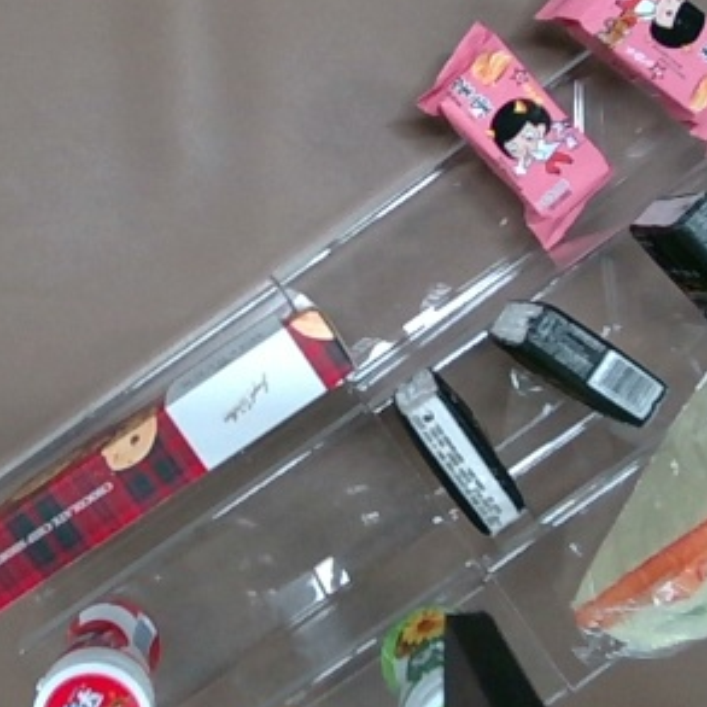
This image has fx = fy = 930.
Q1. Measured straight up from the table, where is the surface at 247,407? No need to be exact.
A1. Around 11cm.

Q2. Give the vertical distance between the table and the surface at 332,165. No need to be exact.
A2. Around 0cm.

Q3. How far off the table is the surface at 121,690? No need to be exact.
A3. Around 17cm.

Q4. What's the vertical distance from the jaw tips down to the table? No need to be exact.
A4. Around 43cm.

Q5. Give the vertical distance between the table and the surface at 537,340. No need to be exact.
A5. Around 14cm.

